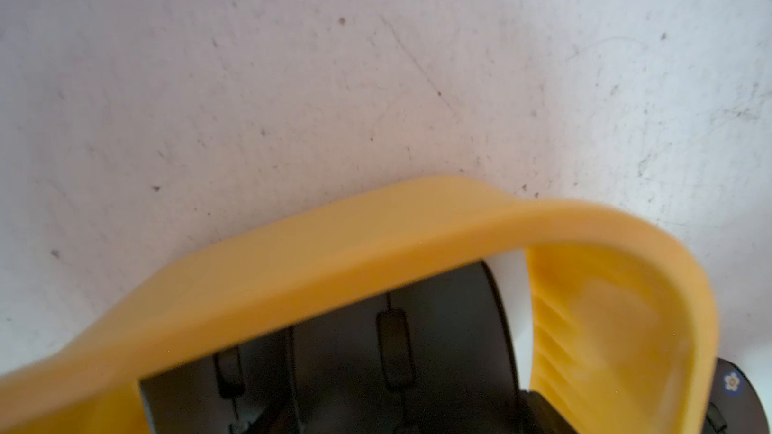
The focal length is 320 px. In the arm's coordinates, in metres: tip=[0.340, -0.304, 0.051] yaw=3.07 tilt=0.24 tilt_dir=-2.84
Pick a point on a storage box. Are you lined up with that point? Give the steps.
Storage box: pixel (394, 246)
Where the gripper would land: (407, 409)
Error right in the picture: about -0.008 m
Error up in the picture: about 0.065 m
Picture right, in the arm's axes = (cos(yaw), sin(yaw)) = (cos(3.07), sin(3.07)) = (-0.997, 0.072)
Picture up, in the arm's axes = (-sin(yaw), cos(yaw)) = (-0.072, -0.997)
Move = error right * picture right + error up * picture up = -0.008 * (-0.997, 0.072) + 0.065 * (-0.072, -0.997) = (0.003, -0.065) m
Goal = tip + move = (0.340, -0.304) + (0.003, -0.065) = (0.343, -0.369) m
Distance to move = sqrt(0.003^2 + (-0.065)^2) = 0.065 m
Lined up (within 0.02 m)? 0.065 >= 0.02, so no
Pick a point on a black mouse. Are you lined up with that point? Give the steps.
Black mouse: pixel (444, 343)
Where the gripper would land: (407, 409)
Error right in the picture: about 0.007 m
Error up in the picture: about 0.031 m
Picture right, in the arm's axes = (cos(yaw), sin(yaw)) = (cos(3.07), sin(3.07)) = (-0.997, 0.072)
Picture up, in the arm's axes = (-sin(yaw), cos(yaw)) = (-0.072, -0.997)
Move = error right * picture right + error up * picture up = 0.007 * (-0.997, 0.072) + 0.031 * (-0.072, -0.997) = (-0.009, -0.030) m
Goal = tip + move = (0.340, -0.304) + (-0.009, -0.030) = (0.331, -0.334) m
Distance to move = sqrt((-0.009)^2 + (-0.030)^2) = 0.031 m
Lined up (within 0.02 m)? 0.031 >= 0.02, so no
